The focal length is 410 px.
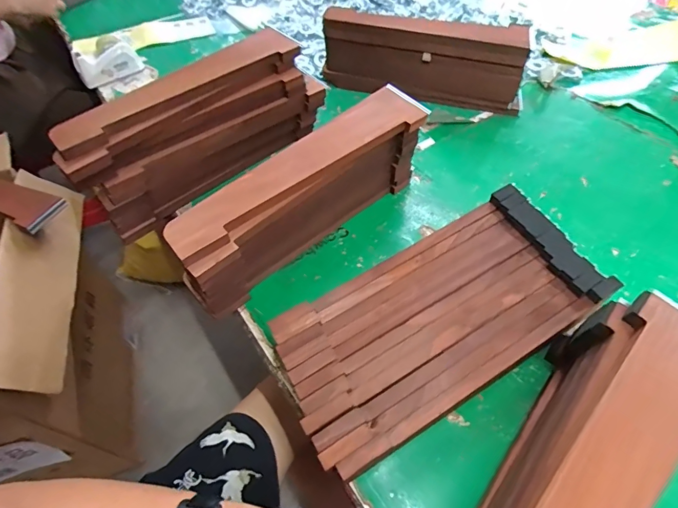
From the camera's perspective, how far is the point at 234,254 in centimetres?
42.3

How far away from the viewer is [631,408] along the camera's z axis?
0.30 meters

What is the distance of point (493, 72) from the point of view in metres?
0.70

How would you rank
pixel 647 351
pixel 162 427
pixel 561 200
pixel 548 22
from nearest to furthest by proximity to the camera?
1. pixel 647 351
2. pixel 561 200
3. pixel 548 22
4. pixel 162 427

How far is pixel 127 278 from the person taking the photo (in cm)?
134.1

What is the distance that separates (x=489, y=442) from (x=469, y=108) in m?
0.58

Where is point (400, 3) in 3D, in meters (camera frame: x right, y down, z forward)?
(0.145, -0.590, 0.964)

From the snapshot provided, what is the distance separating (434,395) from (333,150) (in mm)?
288

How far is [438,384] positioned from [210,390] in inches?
34.96

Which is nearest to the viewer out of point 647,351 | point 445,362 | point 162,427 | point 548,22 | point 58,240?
point 647,351

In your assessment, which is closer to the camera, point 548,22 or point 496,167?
point 496,167

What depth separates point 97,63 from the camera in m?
0.79

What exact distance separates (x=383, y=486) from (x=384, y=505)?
0.052ft

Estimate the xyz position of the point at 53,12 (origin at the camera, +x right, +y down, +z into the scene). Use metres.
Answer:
(-0.714, -0.605, 1.024)

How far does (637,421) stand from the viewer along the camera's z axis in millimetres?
294

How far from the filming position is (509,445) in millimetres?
411

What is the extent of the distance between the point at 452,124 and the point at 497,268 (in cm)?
36.1

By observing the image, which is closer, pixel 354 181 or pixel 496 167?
pixel 354 181

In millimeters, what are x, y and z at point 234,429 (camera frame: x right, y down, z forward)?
(-145, 243, 565)

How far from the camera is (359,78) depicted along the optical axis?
32.00 inches

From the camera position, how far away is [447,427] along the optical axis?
1.416 ft

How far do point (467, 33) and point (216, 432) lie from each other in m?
0.73

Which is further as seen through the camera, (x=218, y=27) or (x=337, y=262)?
(x=218, y=27)
